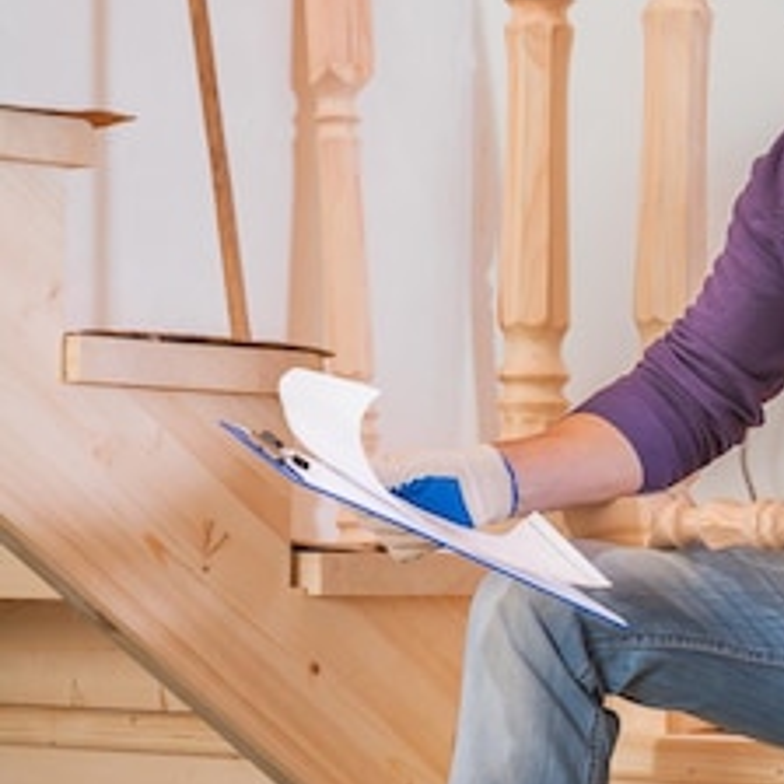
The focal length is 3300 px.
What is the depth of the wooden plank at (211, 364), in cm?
294.9
